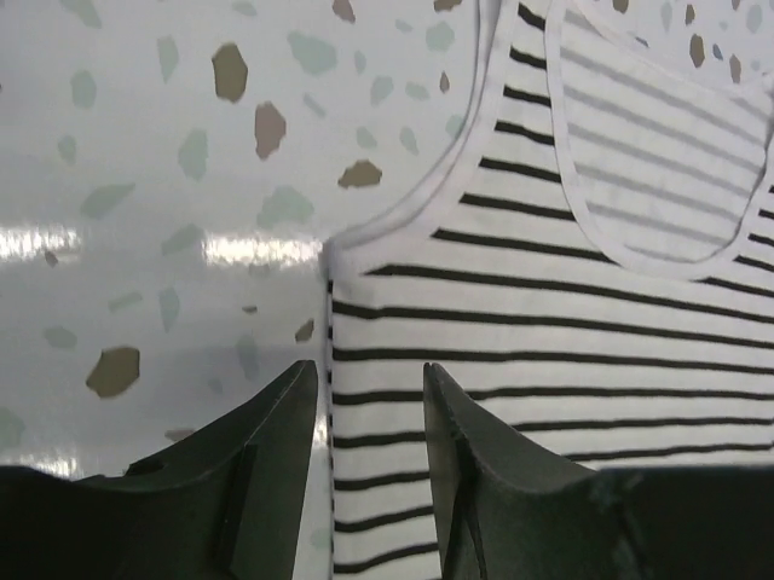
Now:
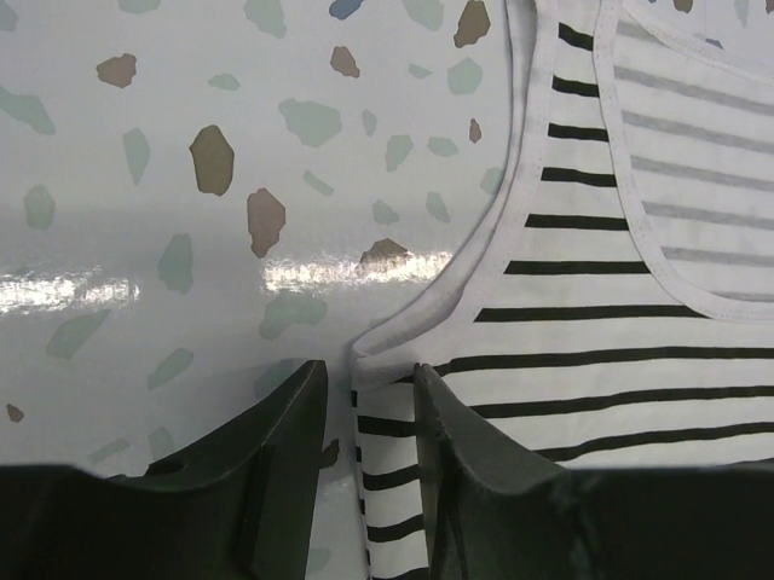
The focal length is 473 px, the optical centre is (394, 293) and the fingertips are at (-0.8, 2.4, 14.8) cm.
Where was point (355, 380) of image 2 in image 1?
[332, 270]
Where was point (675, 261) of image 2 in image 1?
[596, 215]
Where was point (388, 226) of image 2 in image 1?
[368, 150]
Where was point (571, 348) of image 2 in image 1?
[507, 272]
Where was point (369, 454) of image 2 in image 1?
[339, 334]
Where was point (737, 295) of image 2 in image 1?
[643, 251]
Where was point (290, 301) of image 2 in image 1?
[284, 199]
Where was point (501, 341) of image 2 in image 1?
[451, 257]
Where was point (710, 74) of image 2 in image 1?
[637, 66]
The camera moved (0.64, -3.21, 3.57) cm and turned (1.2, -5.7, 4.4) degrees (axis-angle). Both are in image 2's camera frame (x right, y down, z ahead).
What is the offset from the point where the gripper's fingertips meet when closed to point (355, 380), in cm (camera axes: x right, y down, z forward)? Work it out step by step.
Match in image 1: (332, 270)
Lens distortion: small
Without the rotation = (332, 270) rotated by (-1.2, 5.7, -4.4) degrees = (378, 283)
Shift in y = 283 - 380 = -97 px
Pixels from centre = 283 - 293 = -10 px
Depth = (focal length * move down - pixels from centre * move ahead) / shift = (473 * (-3.21) - (-10) * 3.57) / (-97) = (-1518.33 - (-35.7)) / (-97) = -1482.63 / (-97) = 15.3 cm
Right of the camera = (x - centre x) * depth / focal length = (355 - 394) * 15.3 / 473 = -1.3 cm
Down from the camera = (y - centre y) * depth / focal length = (380 - 293) * 15.3 / 473 = 2.8 cm
Offset = (right, down, depth) - fingertips = (-1.3, 2.8, 15.3) - (-0.8, 2.4, 14.8) = (-0.5, 0.4, 0.5) cm
Between the fingers? yes
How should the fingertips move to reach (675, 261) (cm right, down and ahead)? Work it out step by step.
Match in image 1: (596, 215)
Lens distortion: small
Without the rotation = (596, 215) rotated by (-1.2, 5.7, -4.4) degrees = (647, 204)
Shift in y = 204 - 261 = -57 px
Pixels from centre = 204 - 293 = -89 px
Depth = (focal length * move down - pixels from centre * move ahead) / shift = (473 * (-3.21) - (-89) * 3.57) / (-57) = (-1518.33 - (-317.73)) / (-57) = -1200.6 / (-57) = 21.1 cm
Right of the camera ~ 12.7 cm
Down from the camera ~ -1.5 cm
Offset = (right, down, depth) - fingertips = (12.7, -1.5, 21.1) - (-0.8, 2.4, 14.8) = (13.5, -3.9, 6.3) cm
Between the fingers? no
